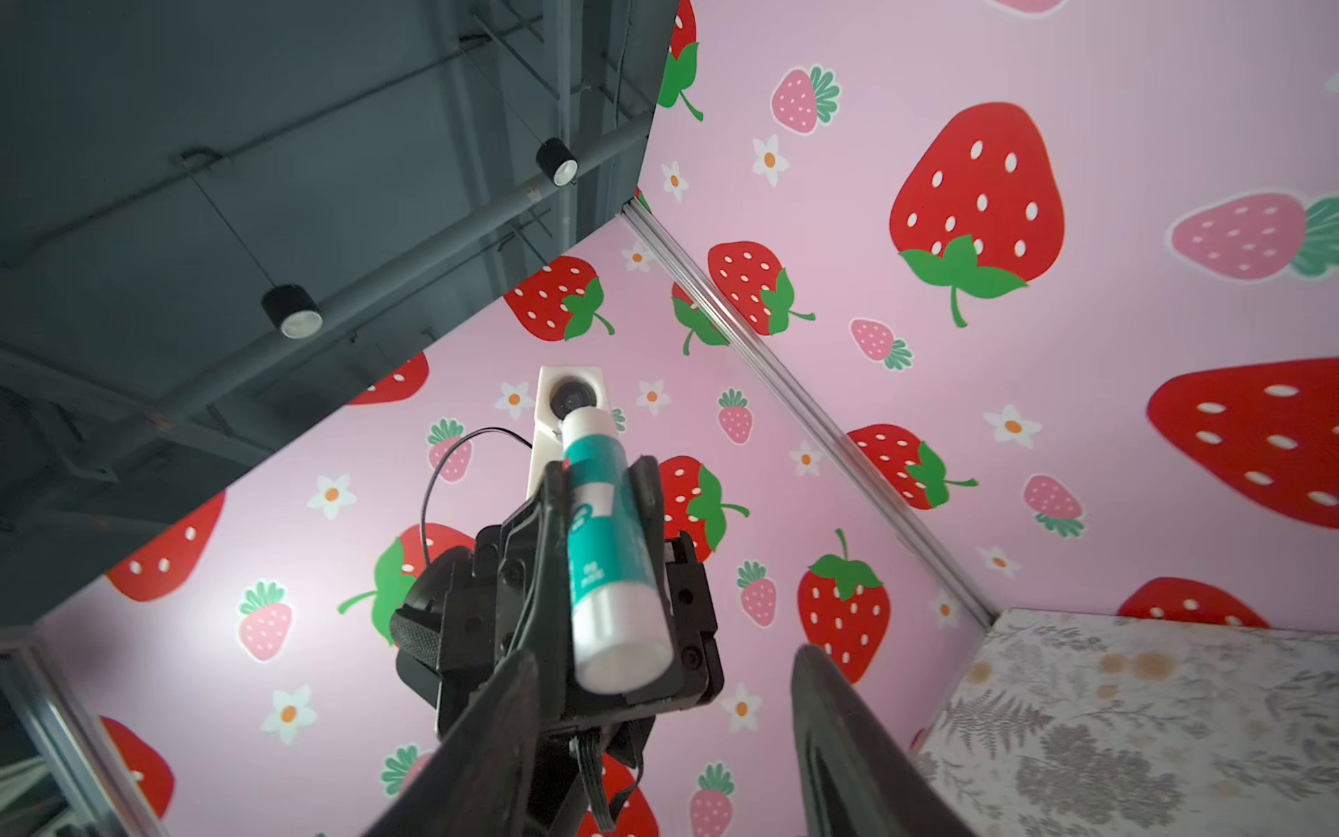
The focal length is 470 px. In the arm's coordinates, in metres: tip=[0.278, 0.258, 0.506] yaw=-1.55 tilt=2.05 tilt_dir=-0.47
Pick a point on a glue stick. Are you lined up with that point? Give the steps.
Glue stick: at (621, 632)
Spot straight below the gripper: (664, 678)
Error right in the image ~ -0.002 m
Error up in the image ~ 0.002 m
Image right, in the arm's axes = (cos(yaw), sin(yaw)) = (cos(-1.55), sin(-1.55)) = (0.021, -1.000)
Image up, in the arm's axes = (-sin(yaw), cos(yaw)) = (1.000, 0.021)
Move = error right * image right + error up * image up = -0.002 * (0.021, -1.000) + 0.002 * (1.000, 0.021) = (0.002, 0.002) m
Goal = tip + move = (0.278, 0.258) + (0.002, 0.002) = (0.280, 0.260) m
Distance to move = sqrt(0.002**2 + 0.002**2) = 0.003 m
Lined up (within 0.02 m)? 0.003 < 0.02, so yes
